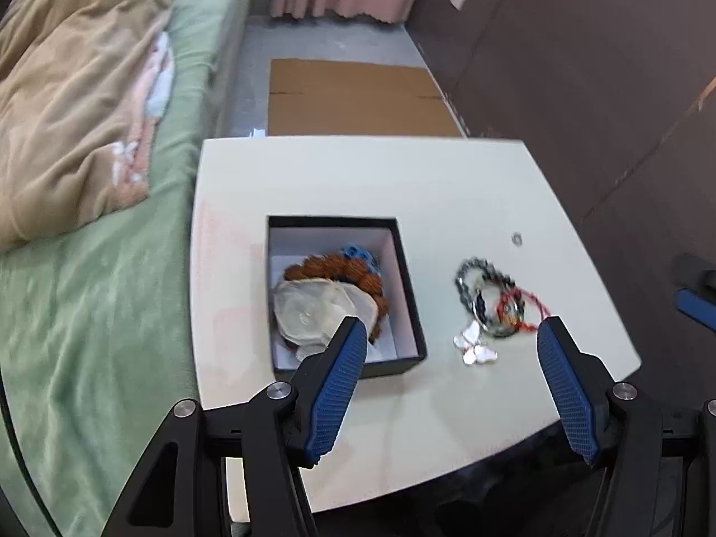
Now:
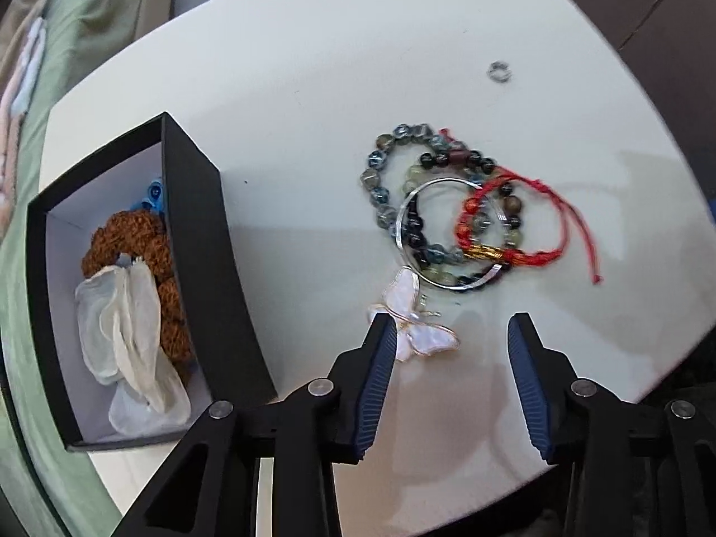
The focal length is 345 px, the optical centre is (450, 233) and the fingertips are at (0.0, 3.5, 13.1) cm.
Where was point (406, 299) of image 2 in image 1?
[475, 335]
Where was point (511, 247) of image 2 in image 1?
[520, 321]
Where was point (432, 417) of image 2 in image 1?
[487, 393]
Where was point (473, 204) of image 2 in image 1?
[504, 299]
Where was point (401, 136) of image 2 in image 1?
[473, 263]
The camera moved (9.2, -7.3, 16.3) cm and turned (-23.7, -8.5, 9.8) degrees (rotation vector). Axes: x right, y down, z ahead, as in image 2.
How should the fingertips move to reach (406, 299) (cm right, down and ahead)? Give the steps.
Match in image 1: (475, 335)
Lens distortion: small
With the camera's turn undone = (475, 335) rotated by (23.7, 8.5, -9.8) degrees = (531, 180)
Shift in x = 531 − 406 = 125 px
Pixels from centre = 531 − 450 = 81 px
Depth = (focal length × move right − pixels from centre × move ahead) ÷ shift = (345 × 9.2 − 81 × 16.3) ÷ 125 = (3174 − 1320.3) ÷ 125 = 1853.7 ÷ 125 = 14.8 cm
Right of the camera = (x − centre x) × depth ÷ focal length = (406 − 450) × 14.8 ÷ 345 = -1.9 cm
Down from the camera = (y − centre y) × depth ÷ focal length = (299 − 233) × 14.8 ÷ 345 = 2.8 cm
Offset = (right, down, depth) − fingertips = (-1.9, 2.8, 14.8) − (0.0, 3.5, 13.1) = (-1.9, -0.7, 1.7) cm
If I closed now, would that point be between the fingertips? no
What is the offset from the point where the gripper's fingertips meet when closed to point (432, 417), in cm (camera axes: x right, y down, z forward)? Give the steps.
Match in image 1: (487, 393)
Lens distortion: noticeable, but triangulation still works here
With the camera's turn undone = (487, 393) rotated by (23.7, 8.5, -9.8) degrees = (548, 231)
Shift in y = 231 − 417 = -186 px
Pixels from centre = 231 − 233 = -2 px
Depth = (focal length × move down − pixels from centre × move ahead) ÷ shift = (345 × (-7.3) − (-2) × 16.3) ÷ (-186) = (-2518.5 − (-32.6)) ÷ (-186) = -2485.9 ÷ (-186) = 13.4 cm
Right of the camera ≈ -0.8 cm
Down from the camera ≈ 8.0 cm
Offset = (right, down, depth) − fingertips = (-0.8, 8.0, 13.4) − (0.0, 3.5, 13.1) = (-0.8, 4.5, 0.3) cm
If I closed now, would that point be between the fingertips? no
